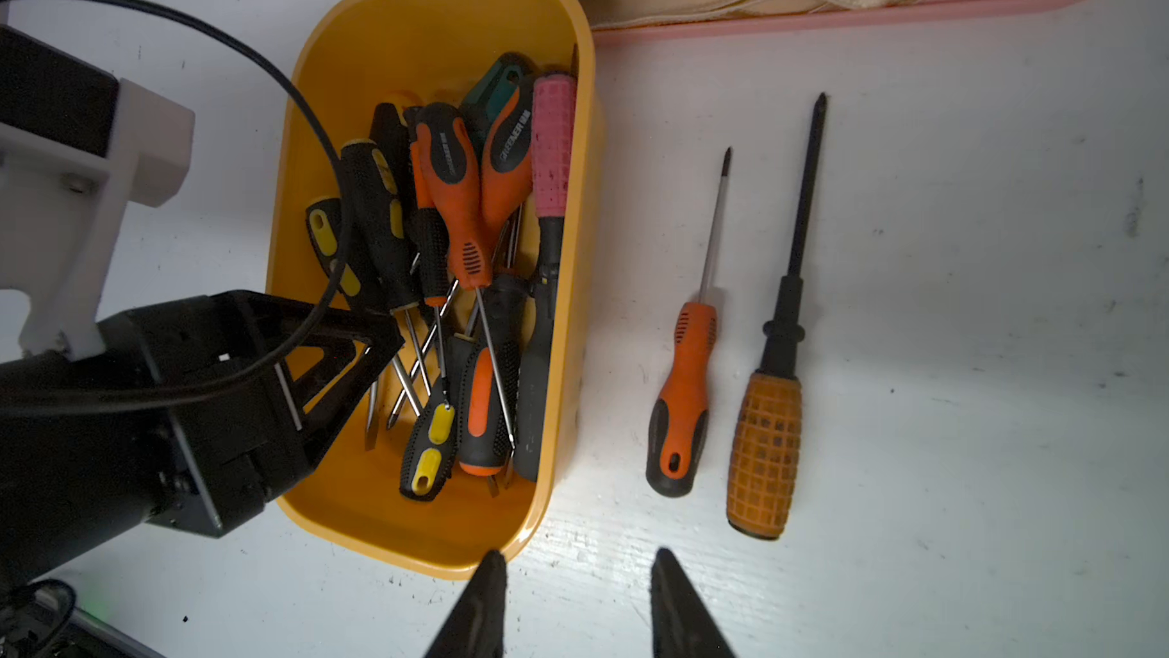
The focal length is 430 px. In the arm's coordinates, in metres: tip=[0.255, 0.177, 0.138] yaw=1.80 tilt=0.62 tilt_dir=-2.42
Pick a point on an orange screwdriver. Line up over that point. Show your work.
Orange screwdriver: pixel (679, 413)
Going straight down, the gripper lands at: (648, 464)
Error right in the picture ≈ 0.014 m
Error up in the picture ≈ 0.022 m
Picture right, in the arm's axes = (cos(yaw), sin(yaw)) = (cos(1.80), sin(1.80)) = (-0.227, 0.974)
Picture up, in the arm's axes = (-sin(yaw), cos(yaw)) = (-0.974, -0.227)
Move = error right · picture right + error up · picture up = 0.014 · (-0.227, 0.974) + 0.022 · (-0.974, -0.227) = (-0.025, 0.009) m
Target = tip + move = (0.255, 0.177) + (-0.025, 0.009) = (0.230, 0.186) m
Distance to move = √((-0.025)² + 0.009²) = 0.027 m
Lined up before moving (within 0.02 m)? 0.027 ≥ 0.02, so no
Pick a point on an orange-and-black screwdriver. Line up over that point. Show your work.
Orange-and-black screwdriver: pixel (764, 439)
Going straight down, the gripper lands at: (648, 464)
Error right in the picture ≈ 0.048 m
Error up in the picture ≈ 0.013 m
Picture right, in the arm's axes = (cos(yaw), sin(yaw)) = (cos(1.80), sin(1.80)) = (-0.227, 0.974)
Picture up, in the arm's axes = (-sin(yaw), cos(yaw)) = (-0.974, -0.227)
Move = error right · picture right + error up · picture up = 0.048 · (-0.227, 0.974) + 0.013 · (-0.974, -0.227) = (-0.024, 0.044) m
Target = tip + move = (0.255, 0.177) + (-0.024, 0.044) = (0.231, 0.221) m
Distance to move = √((-0.024)² + 0.044²) = 0.050 m
Lined up before moving (within 0.02 m)? 0.050 ≥ 0.02, so no
